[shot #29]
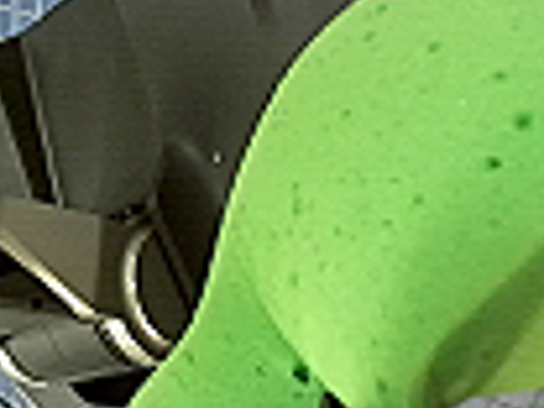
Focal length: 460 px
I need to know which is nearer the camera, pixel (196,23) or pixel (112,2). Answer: pixel (196,23)
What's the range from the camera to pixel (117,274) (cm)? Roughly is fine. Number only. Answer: 34
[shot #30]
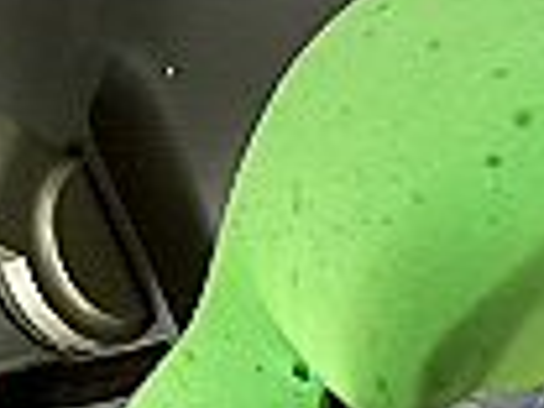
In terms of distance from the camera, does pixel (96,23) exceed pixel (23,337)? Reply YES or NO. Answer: YES
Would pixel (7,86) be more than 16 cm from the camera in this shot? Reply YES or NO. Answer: YES
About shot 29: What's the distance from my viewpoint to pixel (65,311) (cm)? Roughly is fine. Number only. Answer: 32
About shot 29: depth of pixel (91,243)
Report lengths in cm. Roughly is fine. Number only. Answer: 33
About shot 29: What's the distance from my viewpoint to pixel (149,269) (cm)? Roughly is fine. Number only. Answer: 35
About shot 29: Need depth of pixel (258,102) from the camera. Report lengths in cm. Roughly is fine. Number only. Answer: 37
